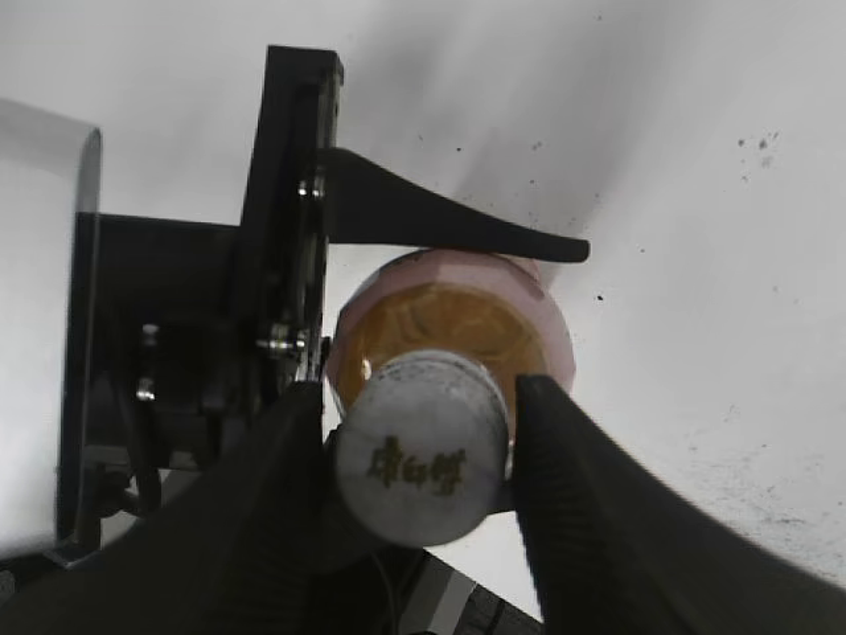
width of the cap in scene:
0.029 meters
